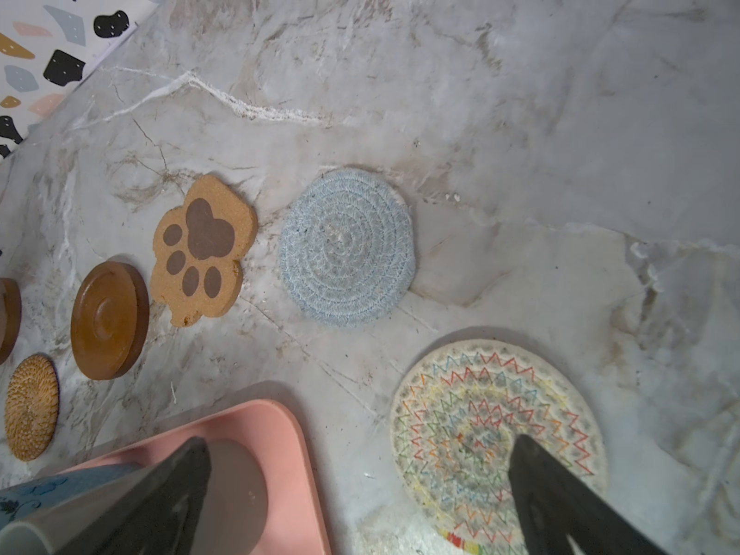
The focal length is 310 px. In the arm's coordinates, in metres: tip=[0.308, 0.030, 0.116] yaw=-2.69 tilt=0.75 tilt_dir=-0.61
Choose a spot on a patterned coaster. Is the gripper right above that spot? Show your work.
Patterned coaster: pixel (475, 408)
Spot straight below the gripper: (429, 397)
Error right in the image ~ 0.025 m
Error up in the image ~ -0.004 m
Image right, in the arm's axes = (cos(yaw), sin(yaw)) = (cos(-2.69), sin(-2.69)) = (-0.900, -0.436)
Image up, in the arm's axes = (-sin(yaw), cos(yaw)) = (0.436, -0.900)
Move = error right * image right + error up * image up = 0.025 * (-0.900, -0.436) + (-0.004) * (0.436, -0.900) = (-0.024, -0.007) m
Goal = tip + move = (0.308, 0.030) + (-0.024, -0.007) = (0.284, 0.023) m
Length of the move = sqrt((-0.024)**2 + (-0.007)**2) = 0.025 m
Lined up (within 0.02 m)? 0.025 >= 0.02, so no
